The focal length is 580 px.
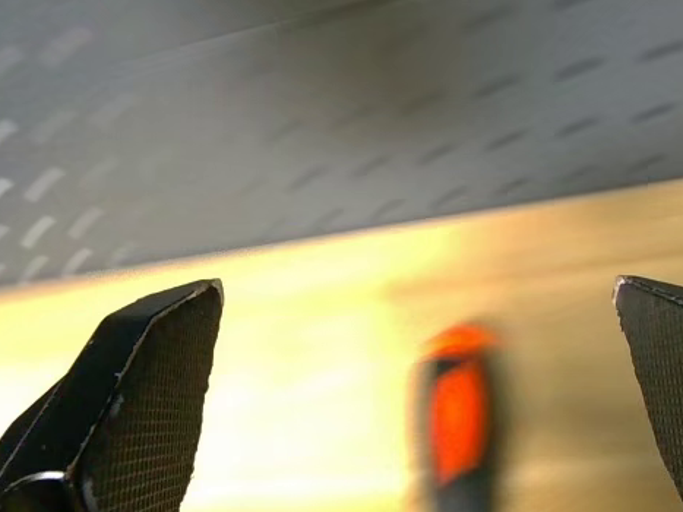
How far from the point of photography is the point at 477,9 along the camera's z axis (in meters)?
0.194

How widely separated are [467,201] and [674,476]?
0.188 metres

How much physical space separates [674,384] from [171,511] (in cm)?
7.2

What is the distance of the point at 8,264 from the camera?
1.070 feet

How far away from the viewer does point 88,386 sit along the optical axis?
6.6 cm

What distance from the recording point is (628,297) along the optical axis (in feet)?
0.319

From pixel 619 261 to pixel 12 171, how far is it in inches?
10.64

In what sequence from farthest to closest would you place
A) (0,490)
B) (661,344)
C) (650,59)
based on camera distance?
(650,59) > (661,344) > (0,490)

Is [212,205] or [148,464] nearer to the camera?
[148,464]

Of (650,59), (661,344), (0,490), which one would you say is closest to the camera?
(0,490)

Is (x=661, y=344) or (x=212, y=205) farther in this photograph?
(x=212, y=205)

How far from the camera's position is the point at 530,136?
9.15 inches

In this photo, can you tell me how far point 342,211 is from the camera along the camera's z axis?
271 mm

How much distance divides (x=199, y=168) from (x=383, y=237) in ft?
0.300

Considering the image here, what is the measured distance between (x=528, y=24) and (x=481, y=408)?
0.437 ft

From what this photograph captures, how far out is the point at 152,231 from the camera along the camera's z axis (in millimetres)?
295

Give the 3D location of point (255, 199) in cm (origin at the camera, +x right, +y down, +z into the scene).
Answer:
(-4.0, -2.7, 27.3)

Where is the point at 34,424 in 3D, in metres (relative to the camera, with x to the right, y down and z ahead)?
(-0.033, 0.018, 0.063)

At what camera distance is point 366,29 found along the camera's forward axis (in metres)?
0.203

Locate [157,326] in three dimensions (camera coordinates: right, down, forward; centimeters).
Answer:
(-2.4, 0.9, 7.5)

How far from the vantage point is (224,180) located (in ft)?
0.884

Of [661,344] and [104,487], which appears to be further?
[661,344]

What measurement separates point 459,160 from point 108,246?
18.3 centimetres
